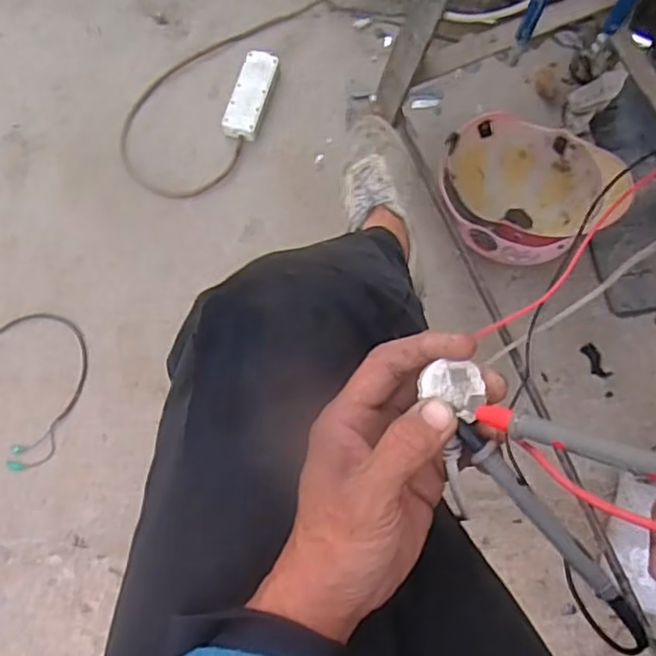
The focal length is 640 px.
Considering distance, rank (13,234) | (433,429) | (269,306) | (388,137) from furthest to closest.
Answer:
(13,234), (388,137), (269,306), (433,429)

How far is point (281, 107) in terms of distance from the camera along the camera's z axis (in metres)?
1.23

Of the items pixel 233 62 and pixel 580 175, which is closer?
pixel 580 175

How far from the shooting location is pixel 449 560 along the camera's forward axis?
422 mm

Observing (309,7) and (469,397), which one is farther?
(309,7)

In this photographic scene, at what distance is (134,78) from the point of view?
1251 mm

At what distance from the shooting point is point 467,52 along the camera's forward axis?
3.346 feet

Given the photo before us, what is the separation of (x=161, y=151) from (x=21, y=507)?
2.147ft

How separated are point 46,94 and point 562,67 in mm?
1000

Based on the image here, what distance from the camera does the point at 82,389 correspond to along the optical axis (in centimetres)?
104.3

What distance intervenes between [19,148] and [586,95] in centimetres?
106.4

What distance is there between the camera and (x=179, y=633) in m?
0.34

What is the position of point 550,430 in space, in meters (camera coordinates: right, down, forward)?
(0.095, 0.044, 0.275)

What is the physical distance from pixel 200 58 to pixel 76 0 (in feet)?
1.11

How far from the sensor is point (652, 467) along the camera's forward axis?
0.24 metres

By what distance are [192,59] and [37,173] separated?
375mm

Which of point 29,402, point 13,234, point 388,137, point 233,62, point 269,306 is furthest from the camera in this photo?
point 233,62

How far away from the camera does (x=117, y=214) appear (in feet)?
3.72

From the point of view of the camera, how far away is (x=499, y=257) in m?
1.00

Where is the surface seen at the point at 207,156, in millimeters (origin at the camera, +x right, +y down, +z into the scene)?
(-221, -316, 1182)

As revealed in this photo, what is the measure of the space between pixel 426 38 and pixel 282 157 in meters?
0.37

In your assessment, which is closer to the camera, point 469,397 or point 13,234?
point 469,397

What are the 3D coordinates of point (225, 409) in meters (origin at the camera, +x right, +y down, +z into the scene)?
(-0.058, 0.046, 0.365)
